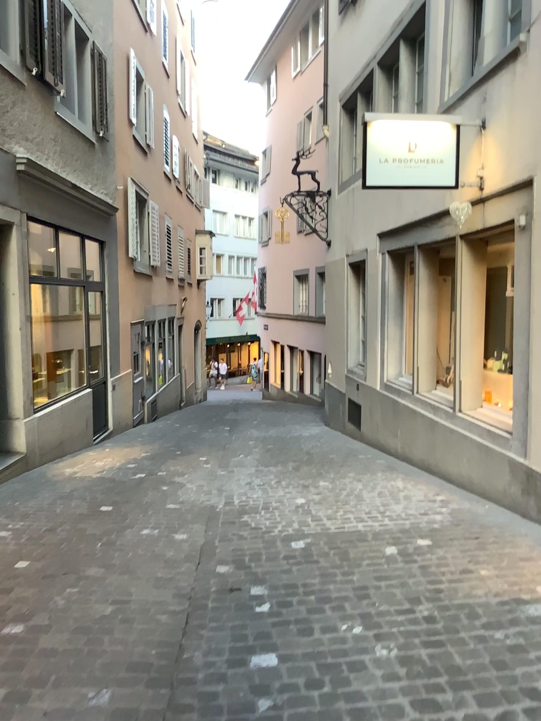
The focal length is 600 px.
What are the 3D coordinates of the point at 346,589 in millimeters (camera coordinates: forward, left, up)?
(3203, -415, -1268)

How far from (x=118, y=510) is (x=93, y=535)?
0.66 meters

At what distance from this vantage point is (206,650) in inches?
102

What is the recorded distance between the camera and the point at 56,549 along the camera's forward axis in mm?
3789

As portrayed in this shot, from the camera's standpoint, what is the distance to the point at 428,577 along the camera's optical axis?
10.9ft

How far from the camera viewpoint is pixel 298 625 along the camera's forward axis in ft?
9.19

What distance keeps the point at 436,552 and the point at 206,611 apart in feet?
5.11

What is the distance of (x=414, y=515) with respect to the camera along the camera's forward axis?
4.56m

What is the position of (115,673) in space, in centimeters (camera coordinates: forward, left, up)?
(238, 61, -128)

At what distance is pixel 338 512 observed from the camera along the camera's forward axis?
4.68 m

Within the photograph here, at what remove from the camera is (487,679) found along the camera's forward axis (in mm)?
2291

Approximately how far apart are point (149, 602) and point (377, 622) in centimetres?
115

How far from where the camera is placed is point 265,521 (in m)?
4.50

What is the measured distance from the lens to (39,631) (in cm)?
270

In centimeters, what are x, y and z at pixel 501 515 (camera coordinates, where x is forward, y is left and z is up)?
(448, -174, -122)
